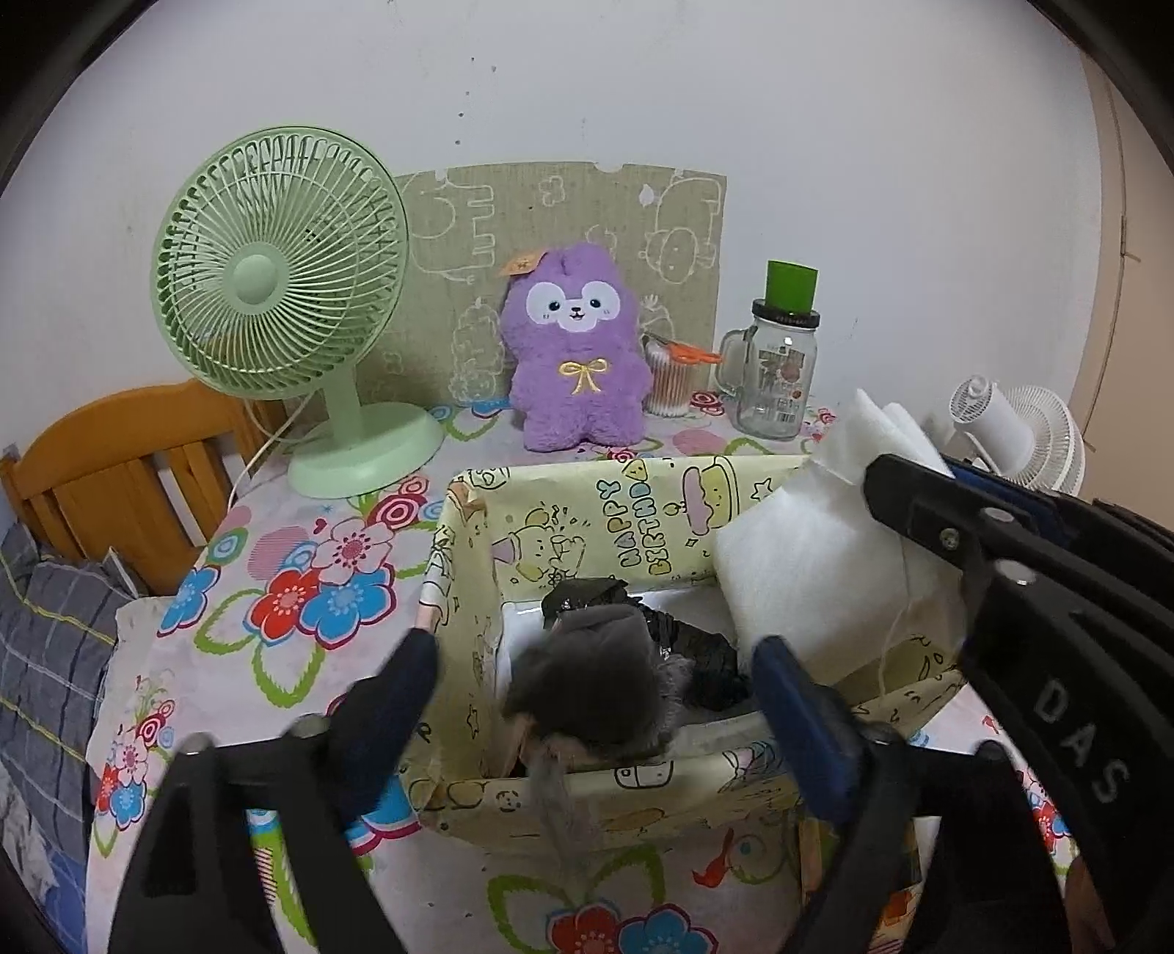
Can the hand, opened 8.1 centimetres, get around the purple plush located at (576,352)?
no
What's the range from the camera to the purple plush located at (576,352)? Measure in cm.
around 39.3 centimetres
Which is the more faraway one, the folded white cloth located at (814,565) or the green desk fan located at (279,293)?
the green desk fan
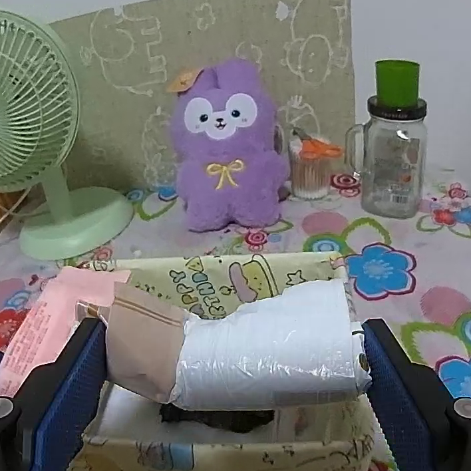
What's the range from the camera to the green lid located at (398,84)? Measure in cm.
around 40.9 centimetres
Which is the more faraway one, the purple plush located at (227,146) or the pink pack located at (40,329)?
the purple plush
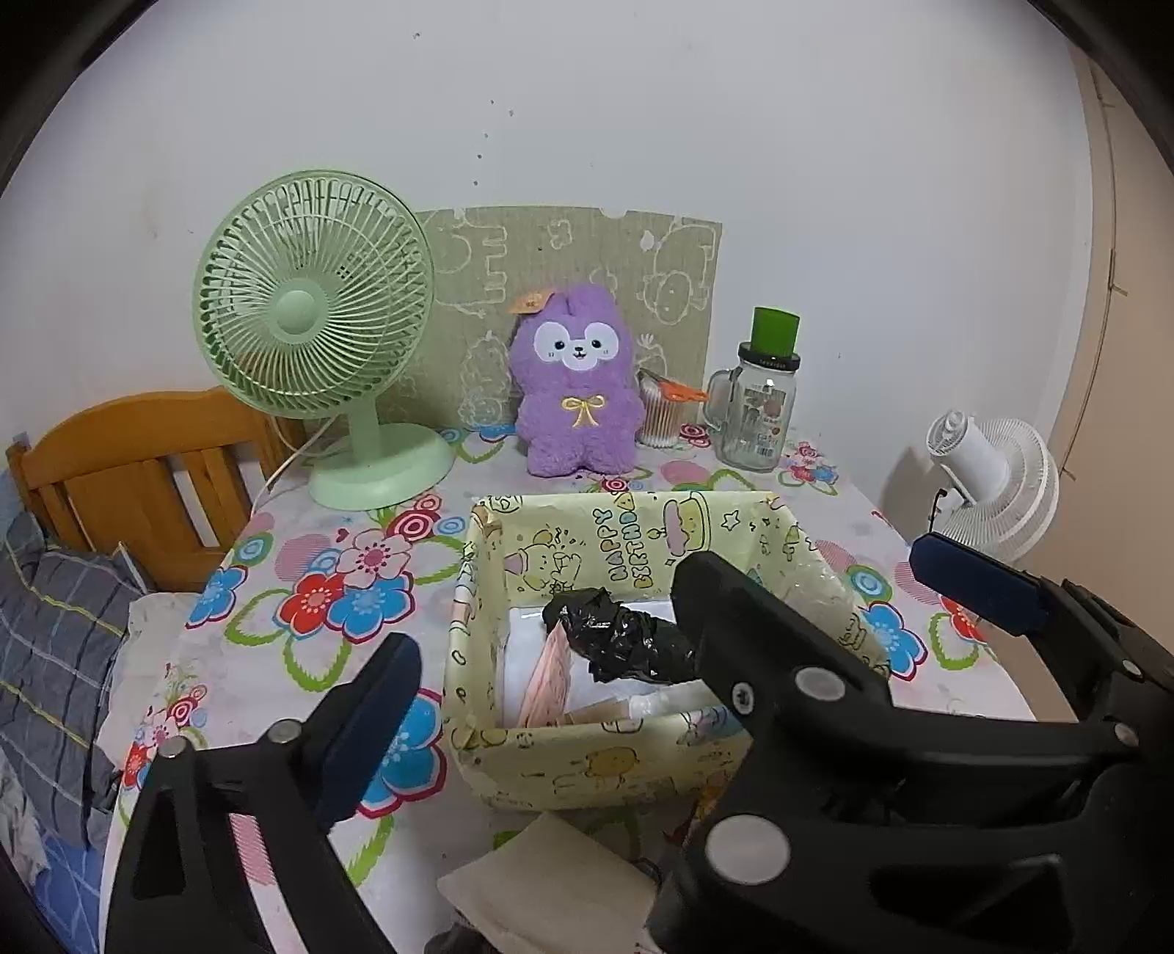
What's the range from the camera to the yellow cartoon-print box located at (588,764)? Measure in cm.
around 15.2 centimetres
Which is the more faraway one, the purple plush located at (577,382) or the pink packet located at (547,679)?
the purple plush
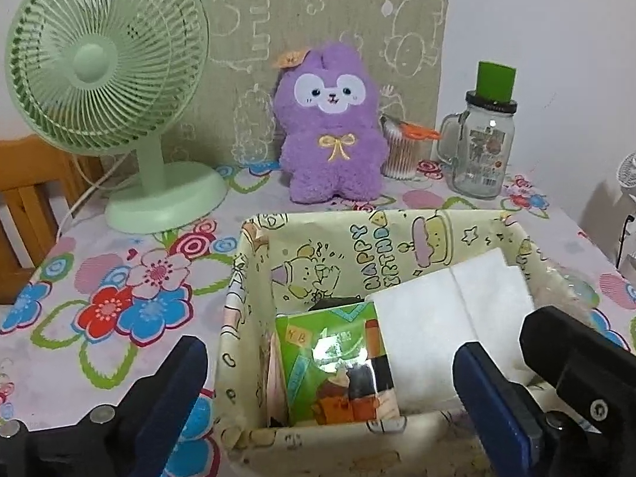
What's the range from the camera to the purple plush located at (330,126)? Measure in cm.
around 42.0 centimetres
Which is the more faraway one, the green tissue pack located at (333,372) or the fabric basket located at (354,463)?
the green tissue pack
